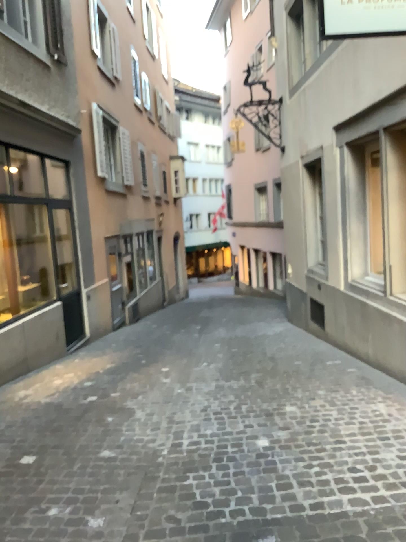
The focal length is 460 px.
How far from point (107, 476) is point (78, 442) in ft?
2.13

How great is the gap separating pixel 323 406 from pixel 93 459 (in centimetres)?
187

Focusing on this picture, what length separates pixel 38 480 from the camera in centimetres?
283

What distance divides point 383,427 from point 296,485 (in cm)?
103

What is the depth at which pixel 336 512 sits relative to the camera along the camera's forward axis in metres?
2.23

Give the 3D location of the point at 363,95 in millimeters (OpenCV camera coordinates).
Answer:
(1617, -1697, 4555)

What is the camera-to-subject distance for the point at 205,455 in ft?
10.0

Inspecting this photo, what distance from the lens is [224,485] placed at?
2.62 metres

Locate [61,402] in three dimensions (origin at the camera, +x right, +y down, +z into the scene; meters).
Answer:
(-1.38, 1.34, 4.46)

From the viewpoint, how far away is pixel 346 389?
4.12 meters

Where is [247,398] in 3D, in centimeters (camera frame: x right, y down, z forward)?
(42, 122, 418)

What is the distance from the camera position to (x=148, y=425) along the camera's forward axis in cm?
367

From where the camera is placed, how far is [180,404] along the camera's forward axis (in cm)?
417

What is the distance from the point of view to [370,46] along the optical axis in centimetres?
445

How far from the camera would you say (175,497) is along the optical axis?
2.53 metres
